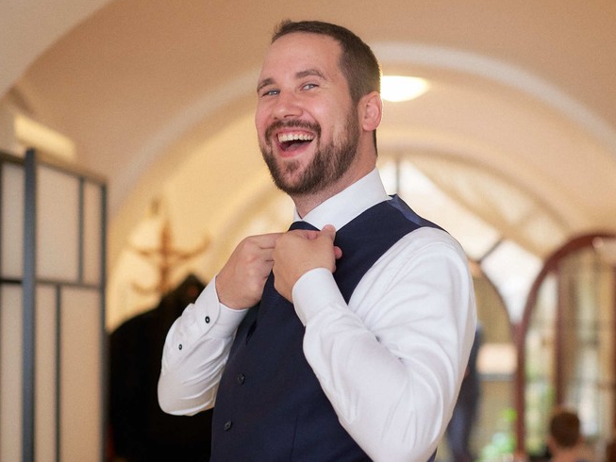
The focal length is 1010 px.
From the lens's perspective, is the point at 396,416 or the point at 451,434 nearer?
the point at 396,416

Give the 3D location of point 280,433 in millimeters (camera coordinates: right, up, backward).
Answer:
(-42, -311, -1556)

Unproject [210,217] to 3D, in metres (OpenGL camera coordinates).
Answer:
(-0.88, 0.12, -9.20)

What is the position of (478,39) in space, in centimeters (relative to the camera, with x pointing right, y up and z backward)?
(82, 92, -486)

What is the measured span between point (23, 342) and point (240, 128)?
16.4 ft

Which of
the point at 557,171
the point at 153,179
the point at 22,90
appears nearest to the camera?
the point at 22,90

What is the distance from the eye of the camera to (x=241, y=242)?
5.80ft

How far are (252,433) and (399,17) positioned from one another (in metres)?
3.51

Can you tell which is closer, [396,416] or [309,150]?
[396,416]

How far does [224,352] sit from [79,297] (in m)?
1.96

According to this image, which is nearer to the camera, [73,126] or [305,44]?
[305,44]

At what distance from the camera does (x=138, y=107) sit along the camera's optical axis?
5116 mm

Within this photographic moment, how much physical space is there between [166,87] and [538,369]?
204 inches

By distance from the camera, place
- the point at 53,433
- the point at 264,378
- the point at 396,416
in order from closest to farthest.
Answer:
the point at 396,416
the point at 264,378
the point at 53,433

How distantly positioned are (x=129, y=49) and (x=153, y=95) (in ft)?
1.10

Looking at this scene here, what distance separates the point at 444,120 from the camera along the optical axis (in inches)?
342

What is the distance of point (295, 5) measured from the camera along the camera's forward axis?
4.66m

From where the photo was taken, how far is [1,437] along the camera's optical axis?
314cm

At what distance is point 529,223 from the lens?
32.1 ft

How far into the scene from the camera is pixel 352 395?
1305 millimetres

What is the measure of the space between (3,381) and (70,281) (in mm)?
478

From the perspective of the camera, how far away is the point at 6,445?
316cm

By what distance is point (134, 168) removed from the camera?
17.1 feet
